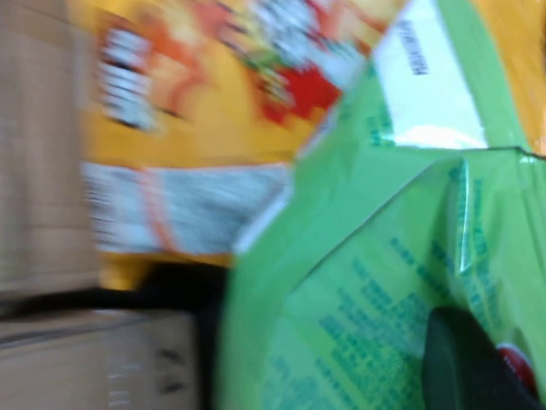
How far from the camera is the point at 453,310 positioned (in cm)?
10.9

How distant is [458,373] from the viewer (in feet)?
0.282

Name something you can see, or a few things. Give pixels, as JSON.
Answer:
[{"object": "green bag", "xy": [368, 287]}]

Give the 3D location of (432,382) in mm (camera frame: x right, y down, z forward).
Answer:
(33, 36, 110)

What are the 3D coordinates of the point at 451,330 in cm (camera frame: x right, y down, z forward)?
(3.3, 2.4, 10.0)

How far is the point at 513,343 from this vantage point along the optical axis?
97 millimetres

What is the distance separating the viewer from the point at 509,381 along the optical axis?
8.2cm

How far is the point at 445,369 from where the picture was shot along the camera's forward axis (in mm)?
97

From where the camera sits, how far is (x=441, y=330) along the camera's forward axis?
0.104 m

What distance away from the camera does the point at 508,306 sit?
0.106 meters

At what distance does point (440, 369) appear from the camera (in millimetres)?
102
